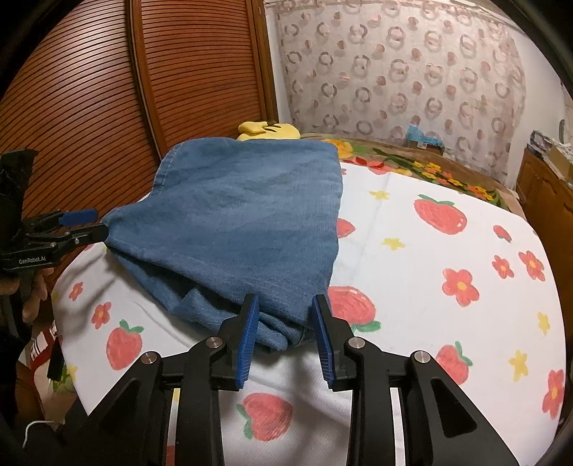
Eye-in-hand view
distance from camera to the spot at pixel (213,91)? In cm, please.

69 centimeters

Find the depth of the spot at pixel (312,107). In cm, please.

183 centimeters

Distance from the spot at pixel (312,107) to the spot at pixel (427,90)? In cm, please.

105 centimeters

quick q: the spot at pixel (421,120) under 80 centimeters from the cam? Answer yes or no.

no

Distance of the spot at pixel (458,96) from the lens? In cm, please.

112 centimeters

